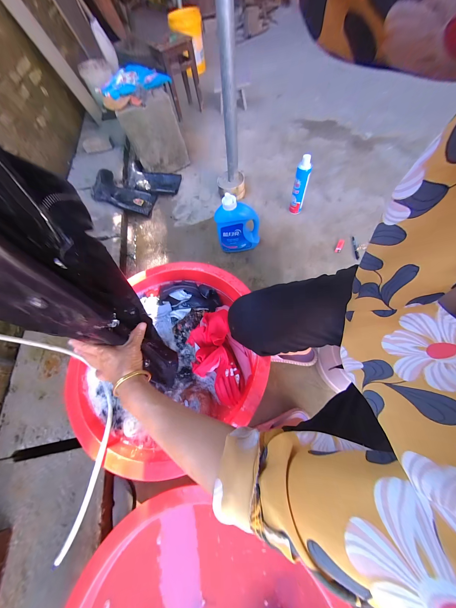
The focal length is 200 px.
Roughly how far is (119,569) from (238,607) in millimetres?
312

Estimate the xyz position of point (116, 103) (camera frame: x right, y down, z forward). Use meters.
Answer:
(-0.640, -1.151, 1.126)

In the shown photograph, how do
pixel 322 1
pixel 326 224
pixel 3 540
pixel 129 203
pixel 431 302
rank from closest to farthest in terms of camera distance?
1. pixel 322 1
2. pixel 431 302
3. pixel 3 540
4. pixel 326 224
5. pixel 129 203

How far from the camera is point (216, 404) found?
2.129 feet

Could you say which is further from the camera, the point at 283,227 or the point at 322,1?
the point at 283,227

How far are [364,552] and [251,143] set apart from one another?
5.952ft

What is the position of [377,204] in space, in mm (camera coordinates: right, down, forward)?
(848, -565, 1107)

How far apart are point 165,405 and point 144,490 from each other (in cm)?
65.8

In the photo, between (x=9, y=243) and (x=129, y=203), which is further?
(x=129, y=203)

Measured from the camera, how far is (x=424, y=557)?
0.347 ft

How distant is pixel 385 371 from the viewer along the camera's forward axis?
0.195 m

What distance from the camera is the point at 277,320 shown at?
12.79 inches

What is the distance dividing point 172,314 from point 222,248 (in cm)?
46.5

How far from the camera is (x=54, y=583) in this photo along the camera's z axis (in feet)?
1.765

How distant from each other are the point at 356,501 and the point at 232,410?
0.568 meters

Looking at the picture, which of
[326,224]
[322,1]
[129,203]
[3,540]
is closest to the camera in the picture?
[322,1]

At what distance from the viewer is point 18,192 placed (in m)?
0.167

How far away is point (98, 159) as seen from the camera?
5.172ft

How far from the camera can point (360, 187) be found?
1.167 m

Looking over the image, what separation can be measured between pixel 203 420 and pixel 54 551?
797mm

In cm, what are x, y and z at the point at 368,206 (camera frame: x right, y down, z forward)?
(79.2, -54.9, 110.2)

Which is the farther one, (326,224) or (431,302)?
(326,224)

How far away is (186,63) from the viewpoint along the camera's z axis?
167.1 centimetres
